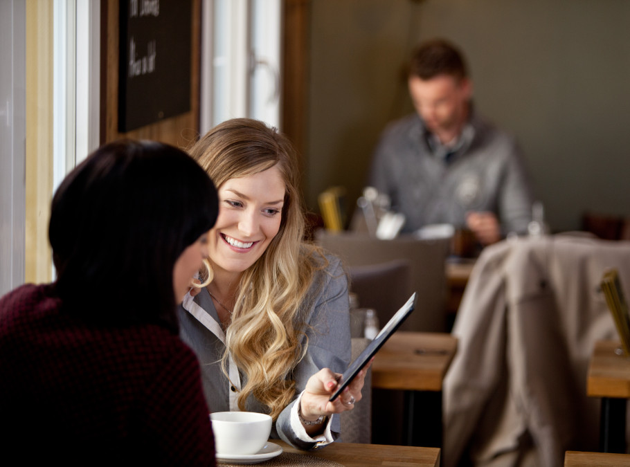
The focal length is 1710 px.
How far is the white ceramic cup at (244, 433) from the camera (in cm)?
264.1
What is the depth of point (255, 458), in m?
2.641
